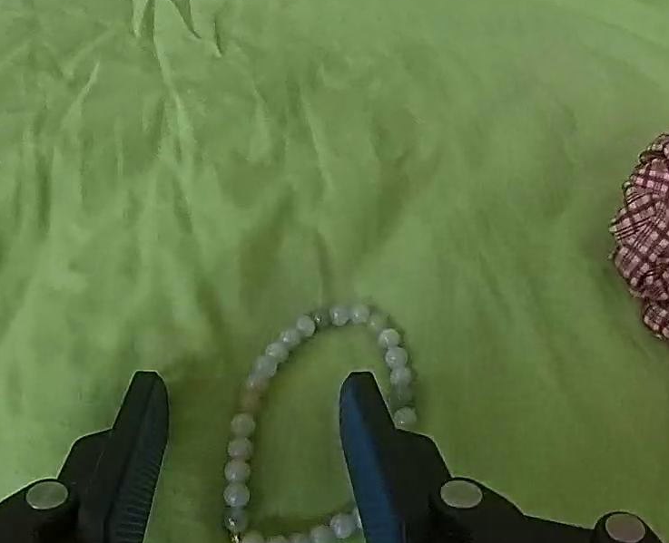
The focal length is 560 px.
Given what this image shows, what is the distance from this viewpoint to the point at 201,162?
0.528 ft

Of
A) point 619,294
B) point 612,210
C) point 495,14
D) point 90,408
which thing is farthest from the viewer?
point 495,14

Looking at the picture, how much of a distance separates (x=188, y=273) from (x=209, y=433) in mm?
43

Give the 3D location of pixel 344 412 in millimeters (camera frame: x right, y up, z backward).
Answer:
(3, -30, -114)

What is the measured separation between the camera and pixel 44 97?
16.0 centimetres

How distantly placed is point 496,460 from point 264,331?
0.071 m

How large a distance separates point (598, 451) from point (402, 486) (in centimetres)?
9.3

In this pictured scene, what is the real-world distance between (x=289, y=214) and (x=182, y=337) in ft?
0.162

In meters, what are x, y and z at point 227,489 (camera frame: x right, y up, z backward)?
(-0.023, -0.049, -0.117)

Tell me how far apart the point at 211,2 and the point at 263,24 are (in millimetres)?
25

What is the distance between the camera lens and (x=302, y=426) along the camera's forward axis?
13.2 cm

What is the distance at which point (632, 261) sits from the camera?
16.6 centimetres

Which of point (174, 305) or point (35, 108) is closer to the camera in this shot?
point (174, 305)

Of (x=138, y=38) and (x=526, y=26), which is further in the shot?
(x=526, y=26)

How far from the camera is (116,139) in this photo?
0.158 meters

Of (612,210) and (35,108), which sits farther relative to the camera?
(612,210)

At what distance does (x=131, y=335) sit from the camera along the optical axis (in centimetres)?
12.9

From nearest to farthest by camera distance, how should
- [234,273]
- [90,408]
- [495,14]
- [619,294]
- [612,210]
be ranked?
[90,408] → [234,273] → [619,294] → [612,210] → [495,14]

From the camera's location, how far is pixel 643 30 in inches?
10.85

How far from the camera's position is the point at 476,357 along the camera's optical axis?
153 millimetres

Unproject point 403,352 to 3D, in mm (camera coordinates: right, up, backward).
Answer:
(19, -22, -148)

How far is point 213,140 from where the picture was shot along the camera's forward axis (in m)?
0.166

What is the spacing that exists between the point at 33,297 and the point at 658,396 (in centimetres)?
18.9
